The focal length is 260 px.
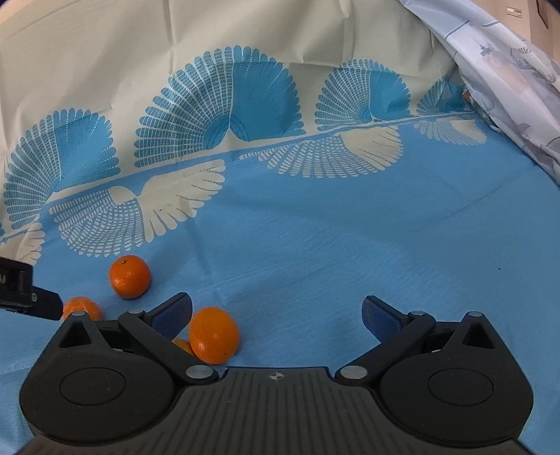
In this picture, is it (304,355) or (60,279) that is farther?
(60,279)

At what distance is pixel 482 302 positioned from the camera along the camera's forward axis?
0.503ft

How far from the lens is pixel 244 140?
1.226ft

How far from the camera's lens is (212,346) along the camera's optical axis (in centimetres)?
14.8

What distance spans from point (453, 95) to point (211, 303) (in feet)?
2.489

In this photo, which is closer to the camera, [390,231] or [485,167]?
[390,231]

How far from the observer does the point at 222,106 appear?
328 millimetres

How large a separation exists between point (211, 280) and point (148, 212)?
0.493 ft

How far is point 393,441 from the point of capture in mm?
34

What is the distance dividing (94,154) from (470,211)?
1.589ft

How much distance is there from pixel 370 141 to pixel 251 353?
0.352m

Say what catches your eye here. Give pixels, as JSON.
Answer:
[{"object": "smaller orange-yellow fruit", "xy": [184, 345]}]

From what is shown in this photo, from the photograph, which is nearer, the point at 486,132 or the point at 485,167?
the point at 485,167

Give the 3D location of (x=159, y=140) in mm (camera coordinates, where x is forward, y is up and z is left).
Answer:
(307, 126, 156)

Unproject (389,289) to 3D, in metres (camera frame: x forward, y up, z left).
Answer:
(0.179, -0.041, -0.083)

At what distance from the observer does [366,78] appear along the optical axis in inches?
17.02

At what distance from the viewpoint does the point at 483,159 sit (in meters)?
0.335

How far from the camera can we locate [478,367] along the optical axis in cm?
4.7
